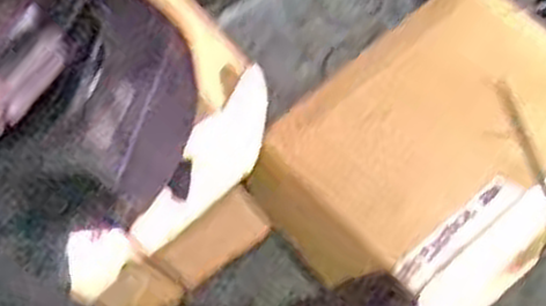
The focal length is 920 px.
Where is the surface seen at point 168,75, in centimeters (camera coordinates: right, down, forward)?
(-8.0, -6.0, 71.4)

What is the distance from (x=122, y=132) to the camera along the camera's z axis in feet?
2.170

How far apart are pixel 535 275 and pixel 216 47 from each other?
1.127 feet

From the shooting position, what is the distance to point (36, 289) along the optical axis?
2.235 ft

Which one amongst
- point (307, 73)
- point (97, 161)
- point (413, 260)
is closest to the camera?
point (97, 161)

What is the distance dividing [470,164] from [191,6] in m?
0.279

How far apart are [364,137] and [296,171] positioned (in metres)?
0.066

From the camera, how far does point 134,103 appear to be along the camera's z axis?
66.9 cm

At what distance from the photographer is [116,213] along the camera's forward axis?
2.259 ft

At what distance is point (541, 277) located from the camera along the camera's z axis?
2.615 ft

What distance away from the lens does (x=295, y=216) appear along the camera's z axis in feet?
2.603

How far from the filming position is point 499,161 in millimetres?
775

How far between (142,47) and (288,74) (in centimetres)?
25.4

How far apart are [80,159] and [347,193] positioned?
22.8 centimetres

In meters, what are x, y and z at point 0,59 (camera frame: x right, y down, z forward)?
(-0.191, -0.066, 0.662)

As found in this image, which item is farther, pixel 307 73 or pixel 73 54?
pixel 307 73

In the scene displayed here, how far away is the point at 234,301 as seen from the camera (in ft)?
2.609

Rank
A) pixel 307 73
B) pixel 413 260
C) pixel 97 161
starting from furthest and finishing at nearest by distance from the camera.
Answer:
pixel 307 73
pixel 413 260
pixel 97 161

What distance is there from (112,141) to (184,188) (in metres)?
0.080

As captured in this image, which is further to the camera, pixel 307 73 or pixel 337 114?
pixel 307 73

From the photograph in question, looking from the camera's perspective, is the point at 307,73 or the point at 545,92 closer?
the point at 545,92

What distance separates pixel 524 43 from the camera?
796 mm

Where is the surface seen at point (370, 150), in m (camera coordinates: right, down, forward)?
(0.084, -0.002, 0.785)
